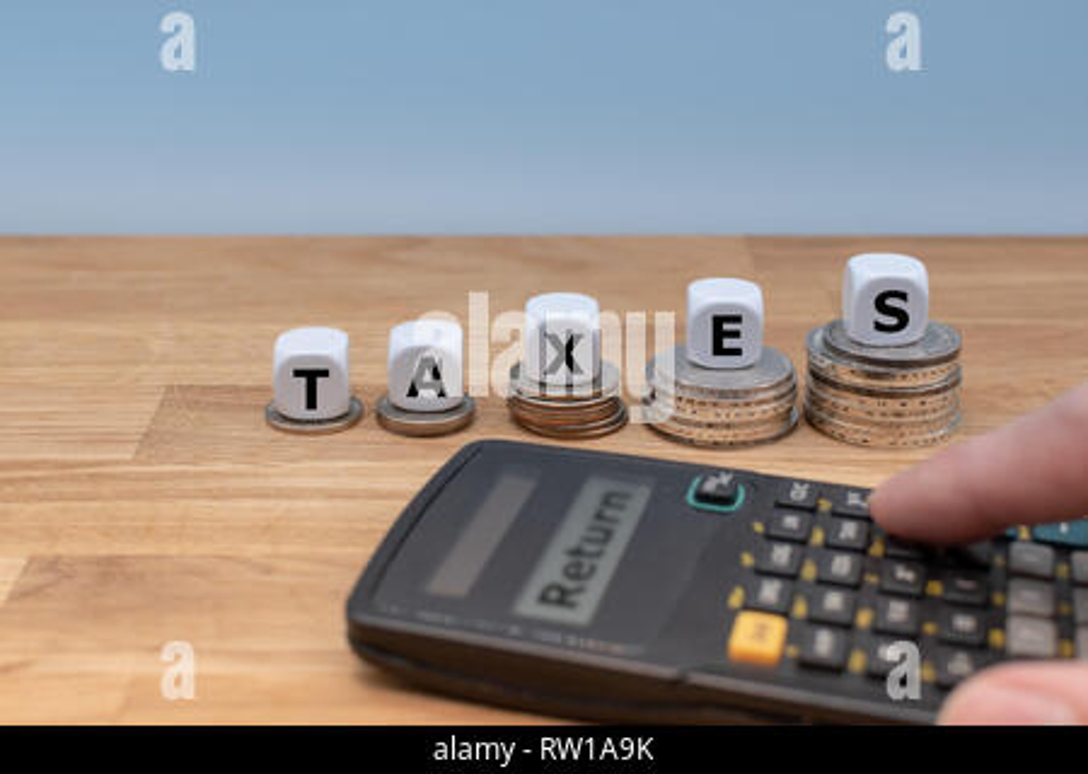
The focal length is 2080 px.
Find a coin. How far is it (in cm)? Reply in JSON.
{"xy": [878, 431], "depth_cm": 36.9}
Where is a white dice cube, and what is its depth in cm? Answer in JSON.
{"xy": [426, 366], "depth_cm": 37.6}
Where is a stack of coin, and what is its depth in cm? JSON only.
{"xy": [883, 388], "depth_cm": 36.7}
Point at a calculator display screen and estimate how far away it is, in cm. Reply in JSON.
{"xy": [583, 552], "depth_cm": 31.8}
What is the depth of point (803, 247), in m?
0.47
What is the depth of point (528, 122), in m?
0.46
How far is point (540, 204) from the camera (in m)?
0.47
